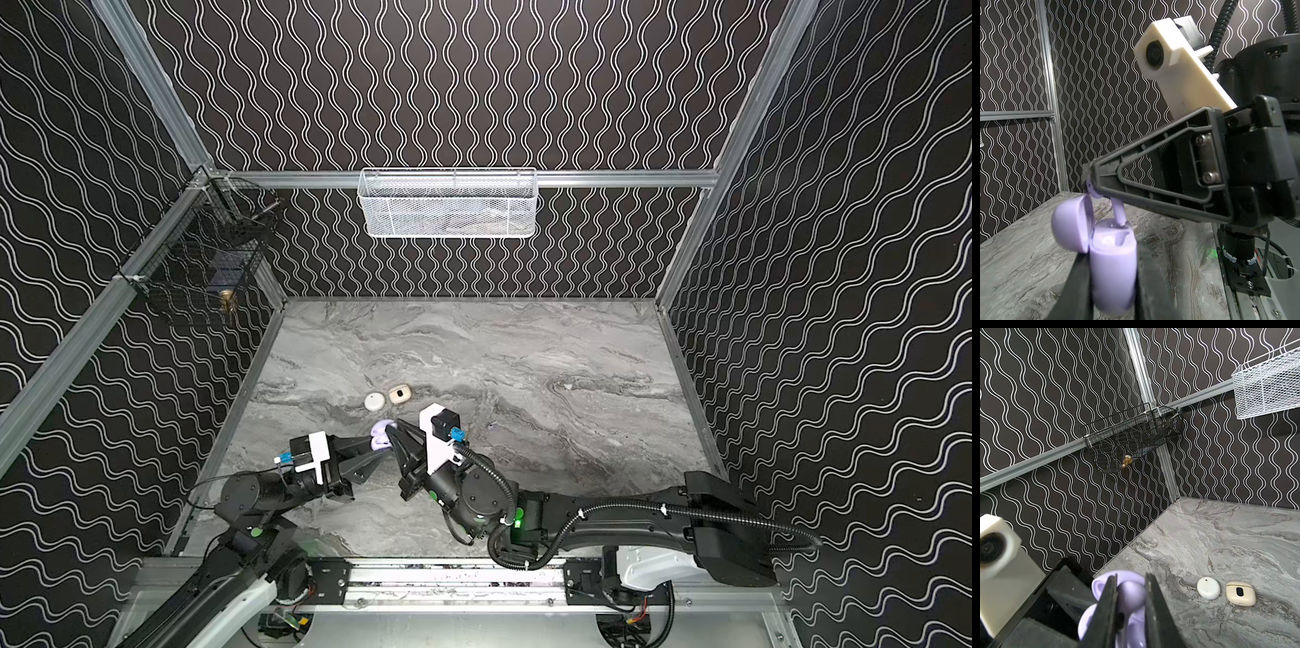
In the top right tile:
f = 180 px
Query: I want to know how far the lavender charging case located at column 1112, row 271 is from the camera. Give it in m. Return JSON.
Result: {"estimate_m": 0.070}
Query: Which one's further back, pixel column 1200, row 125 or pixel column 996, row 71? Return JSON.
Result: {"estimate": "pixel column 996, row 71"}
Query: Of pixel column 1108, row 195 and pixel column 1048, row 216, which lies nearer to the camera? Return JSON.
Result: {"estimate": "pixel column 1108, row 195"}
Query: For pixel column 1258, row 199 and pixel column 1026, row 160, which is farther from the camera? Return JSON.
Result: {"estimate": "pixel column 1026, row 160"}
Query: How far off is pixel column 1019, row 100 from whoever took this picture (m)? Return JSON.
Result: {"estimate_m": 0.714}
